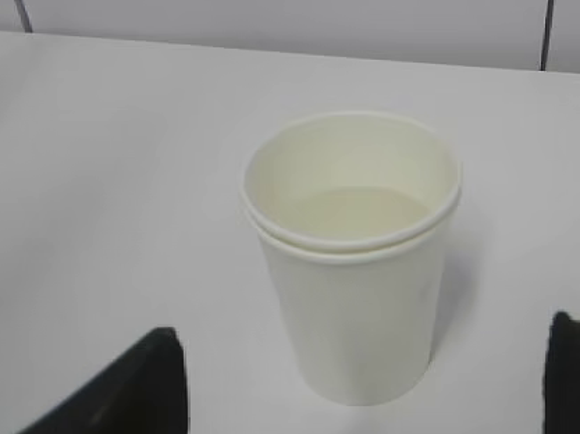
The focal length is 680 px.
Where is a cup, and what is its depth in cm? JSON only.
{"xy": [351, 194], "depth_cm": 25.5}
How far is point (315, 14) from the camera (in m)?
0.491
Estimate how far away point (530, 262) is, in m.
0.312
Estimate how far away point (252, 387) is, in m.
0.265
